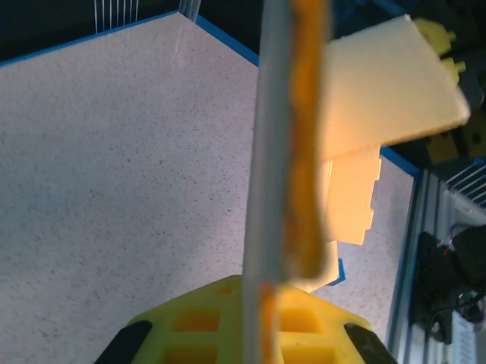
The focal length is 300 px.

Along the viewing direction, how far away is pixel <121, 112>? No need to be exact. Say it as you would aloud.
Four hundred eighty-six millimetres.

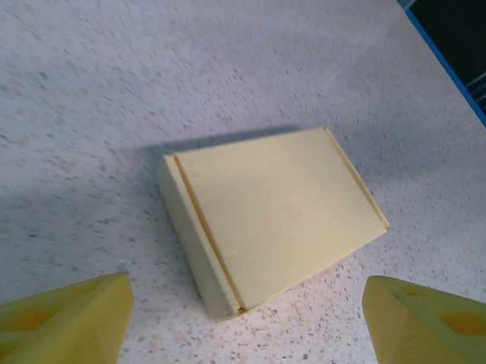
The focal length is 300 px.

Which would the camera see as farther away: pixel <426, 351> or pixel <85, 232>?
Pixel <85, 232>.

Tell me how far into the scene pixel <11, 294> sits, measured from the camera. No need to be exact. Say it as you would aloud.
One hundred fifty-four millimetres.

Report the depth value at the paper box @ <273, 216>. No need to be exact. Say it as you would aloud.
One hundred ninety-four millimetres.

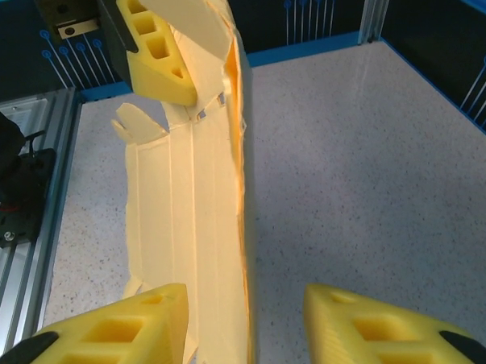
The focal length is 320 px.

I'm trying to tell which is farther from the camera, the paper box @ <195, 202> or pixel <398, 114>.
Pixel <398, 114>.

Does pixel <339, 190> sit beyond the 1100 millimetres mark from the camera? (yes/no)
No.

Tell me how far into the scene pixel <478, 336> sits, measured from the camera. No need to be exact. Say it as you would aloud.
Three hundred thirty-nine millimetres.

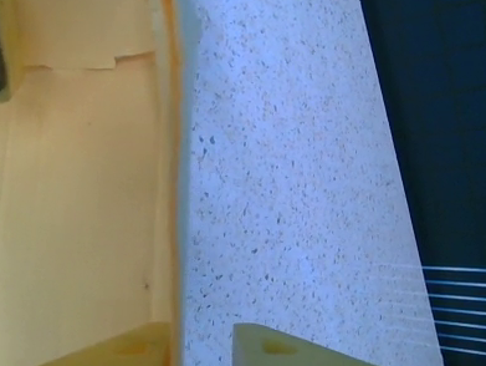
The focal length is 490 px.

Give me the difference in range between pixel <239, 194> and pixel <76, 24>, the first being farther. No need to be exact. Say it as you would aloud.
One hundred seventy-five millimetres.

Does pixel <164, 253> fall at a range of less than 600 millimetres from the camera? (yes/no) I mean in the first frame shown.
Yes.

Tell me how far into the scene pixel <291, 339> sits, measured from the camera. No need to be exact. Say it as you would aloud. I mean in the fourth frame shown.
Eighty-four millimetres.

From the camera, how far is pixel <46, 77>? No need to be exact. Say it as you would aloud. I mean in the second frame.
Two hundred fifteen millimetres.

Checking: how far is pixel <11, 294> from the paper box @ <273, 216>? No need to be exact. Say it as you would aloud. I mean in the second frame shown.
One hundred fifty-one millimetres.

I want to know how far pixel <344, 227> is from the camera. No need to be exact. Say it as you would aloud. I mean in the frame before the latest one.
Four hundred thirty-eight millimetres.

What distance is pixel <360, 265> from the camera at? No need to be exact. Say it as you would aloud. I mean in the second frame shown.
Two hundred sixty-six millimetres.

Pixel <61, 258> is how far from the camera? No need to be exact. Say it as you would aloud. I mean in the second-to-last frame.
Four hundred forty-six millimetres.

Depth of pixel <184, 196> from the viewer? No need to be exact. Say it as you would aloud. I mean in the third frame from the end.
One hundred seventy-five millimetres.

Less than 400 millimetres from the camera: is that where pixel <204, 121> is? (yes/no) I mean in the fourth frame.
Yes.

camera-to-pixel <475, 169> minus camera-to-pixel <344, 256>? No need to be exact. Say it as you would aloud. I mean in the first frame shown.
One hundred eighty-five millimetres.

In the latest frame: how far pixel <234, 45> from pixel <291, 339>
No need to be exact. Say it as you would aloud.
Two hundred twenty-five millimetres.

